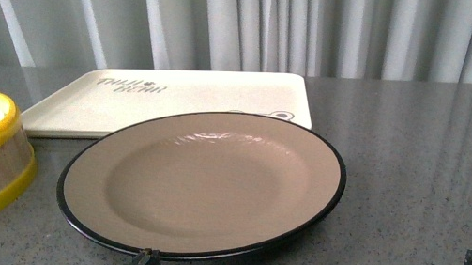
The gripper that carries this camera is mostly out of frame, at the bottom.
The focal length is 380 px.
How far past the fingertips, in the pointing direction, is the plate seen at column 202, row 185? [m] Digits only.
0.214

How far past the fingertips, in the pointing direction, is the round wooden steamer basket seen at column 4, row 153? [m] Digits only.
0.221

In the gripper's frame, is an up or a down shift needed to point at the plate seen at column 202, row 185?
down

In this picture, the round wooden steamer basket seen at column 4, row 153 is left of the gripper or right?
left

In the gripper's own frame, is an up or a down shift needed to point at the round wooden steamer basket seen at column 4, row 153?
down

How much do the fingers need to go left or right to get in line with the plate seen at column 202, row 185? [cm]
left by 7.4

